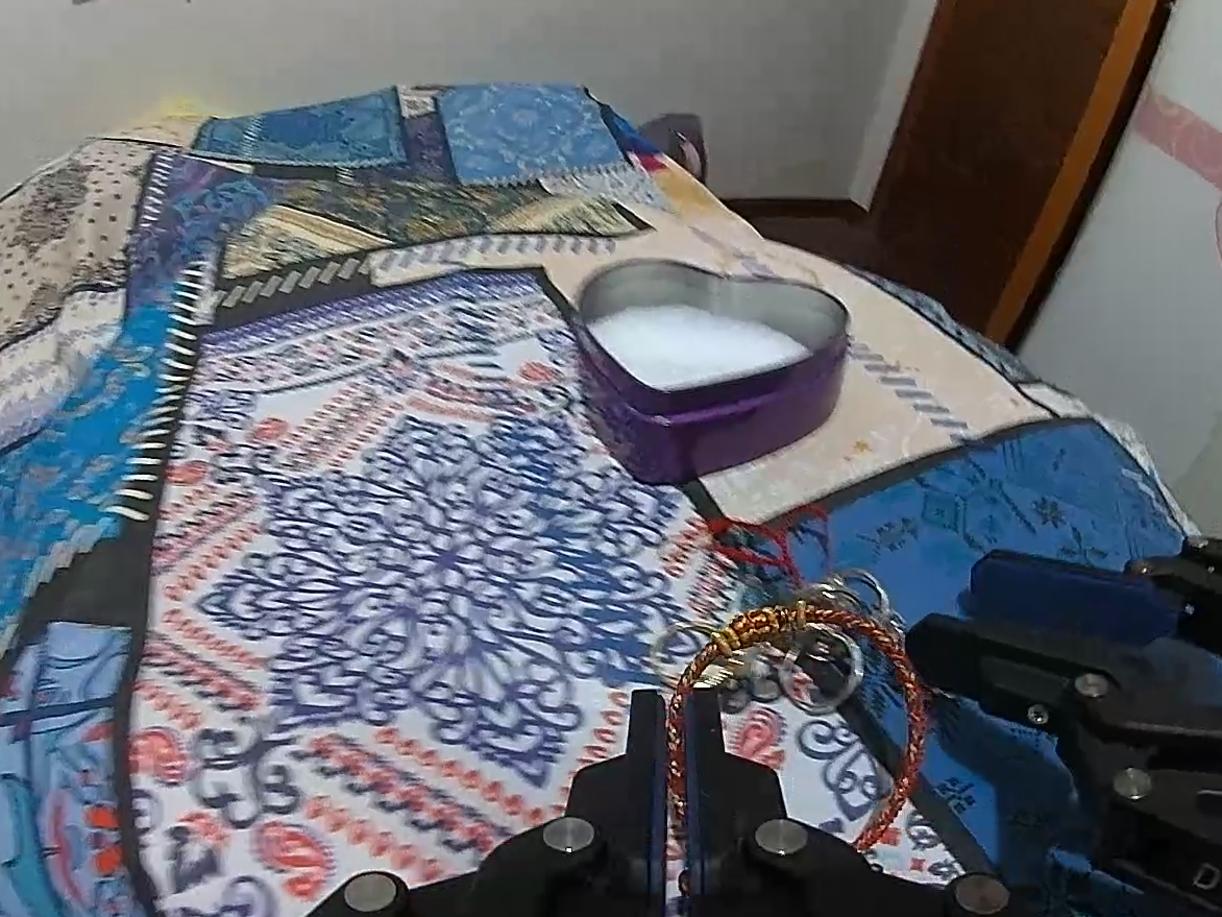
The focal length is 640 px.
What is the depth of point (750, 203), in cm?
181.3
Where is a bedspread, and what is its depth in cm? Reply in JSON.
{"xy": [291, 584], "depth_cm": 15.4}
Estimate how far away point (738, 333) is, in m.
0.228
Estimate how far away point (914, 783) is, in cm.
13.4
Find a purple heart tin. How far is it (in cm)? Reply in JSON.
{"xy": [719, 424], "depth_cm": 18.8}
